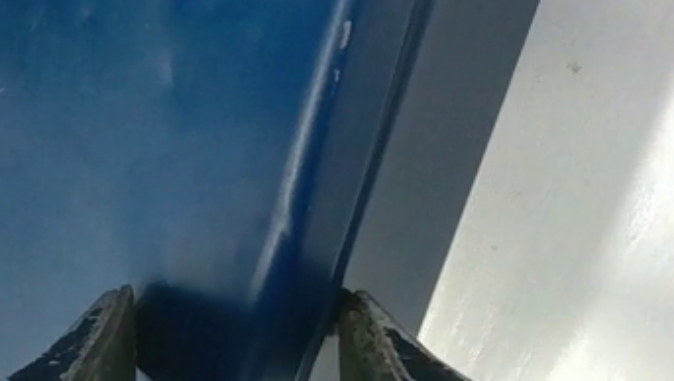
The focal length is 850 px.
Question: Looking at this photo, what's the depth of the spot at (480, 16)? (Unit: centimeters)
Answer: approx. 14.6 cm

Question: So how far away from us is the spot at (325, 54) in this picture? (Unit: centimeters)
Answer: approx. 12.1 cm

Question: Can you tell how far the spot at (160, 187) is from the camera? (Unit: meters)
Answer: approx. 0.139 m

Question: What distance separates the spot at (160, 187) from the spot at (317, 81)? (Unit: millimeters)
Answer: approx. 35 mm

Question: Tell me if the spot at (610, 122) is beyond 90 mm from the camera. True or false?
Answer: true

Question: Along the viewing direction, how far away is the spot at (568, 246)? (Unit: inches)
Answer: approx. 6.9 in

